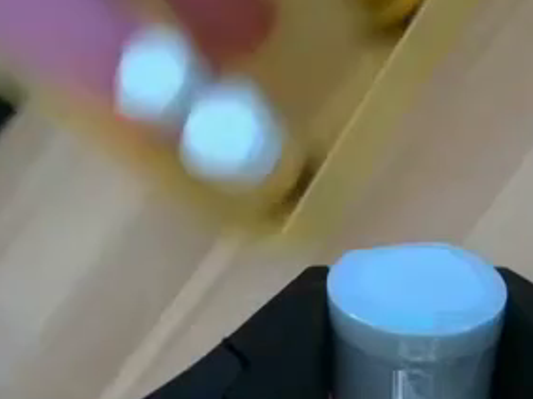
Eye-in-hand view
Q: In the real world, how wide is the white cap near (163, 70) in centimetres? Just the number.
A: 3
